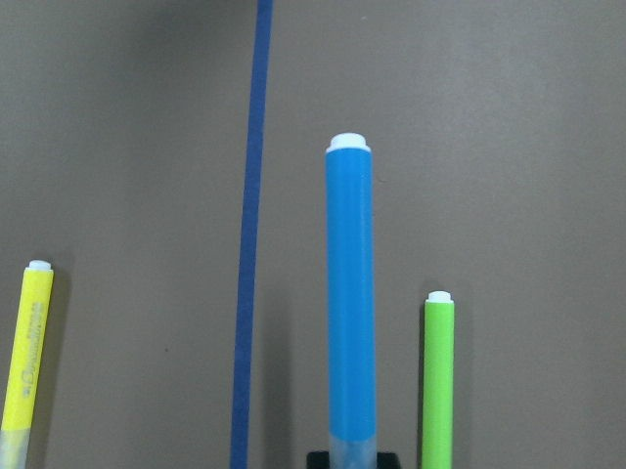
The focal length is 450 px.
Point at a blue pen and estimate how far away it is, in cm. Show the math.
Position in the image: (348, 155)
Opposite edges: (328, 301), (372, 300)
Size in pixels = sqrt((372 - 328)^2 + (301 - 300)^2) = 44 px
Real size ≈ 1.4 cm
Distance from the camera = focal length * real size / size in pixels = 450 * 1.4 / 44 = 14.3 cm
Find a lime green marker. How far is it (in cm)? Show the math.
Position in the image: (440, 305)
Opposite edges: (423, 379), (452, 380)
Size in pixels = sqrt((452 - 423)^2 + (380 - 379)^2) = 29 px
Real size ≈ 1.5 cm
Distance from the camera = focal length * real size / size in pixels = 450 * 1.5 / 29 = 23.3 cm
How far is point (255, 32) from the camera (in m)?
0.297
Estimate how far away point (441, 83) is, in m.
0.279
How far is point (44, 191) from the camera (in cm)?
29.4
